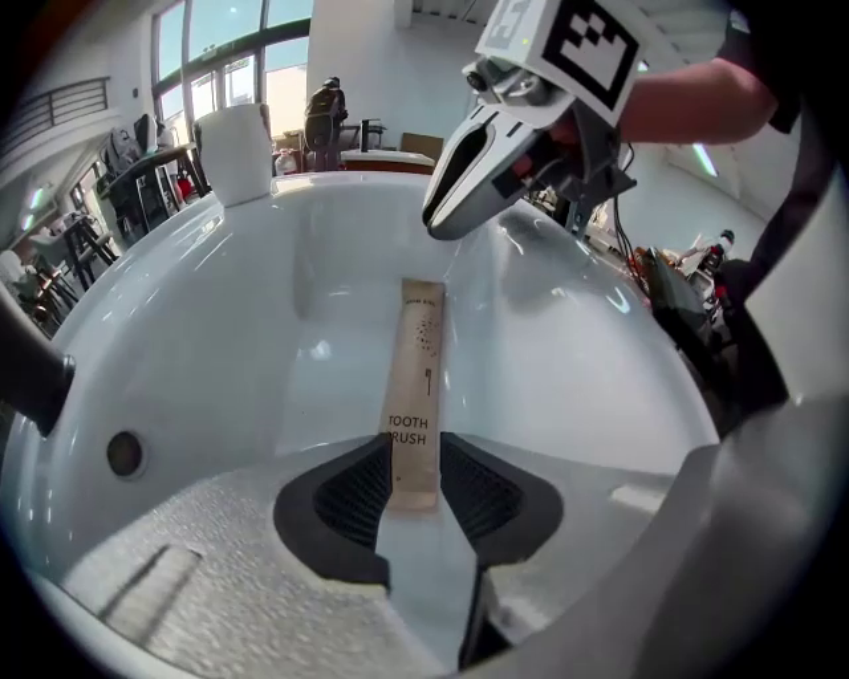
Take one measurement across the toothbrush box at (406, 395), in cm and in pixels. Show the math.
Real span ≈ 4.2 cm
Opposite edges: (386, 395), (439, 397)
Apparent span = √((439 − 386)² + (397 − 395)²) = 53 px
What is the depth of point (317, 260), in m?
0.203
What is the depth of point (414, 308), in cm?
20.2
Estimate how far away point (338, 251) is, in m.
0.206
